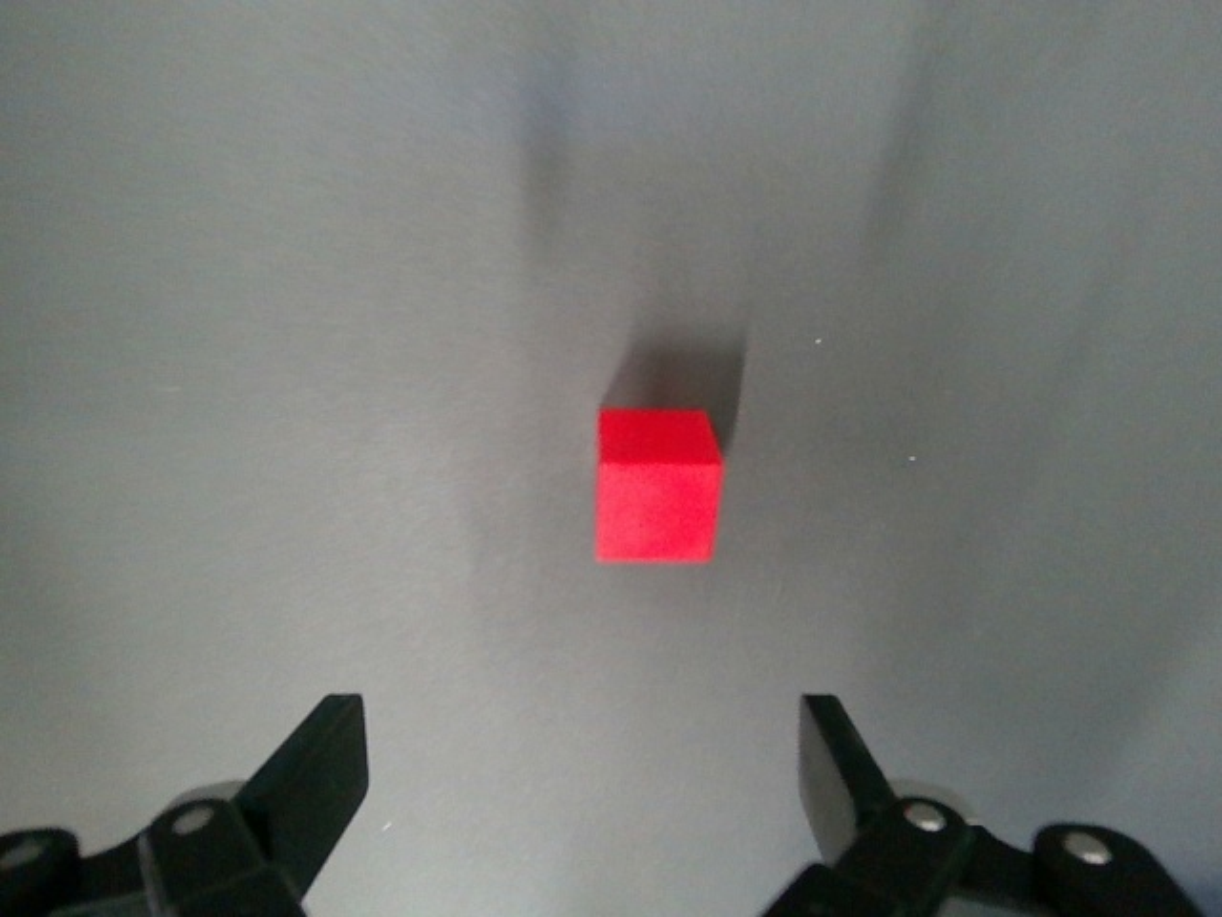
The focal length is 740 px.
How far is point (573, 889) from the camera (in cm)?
38.2
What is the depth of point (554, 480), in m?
0.257
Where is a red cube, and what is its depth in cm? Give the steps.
Position in the image: (659, 457)
Opposite edges: (659, 409), (659, 560)
Span in pixels = 560 - 409 = 151 px
Physical span ≈ 4.8 cm
Distance = focal length * physical span / span in pixels = 740 * 4.8 / 151 = 23.5 cm
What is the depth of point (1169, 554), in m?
0.288
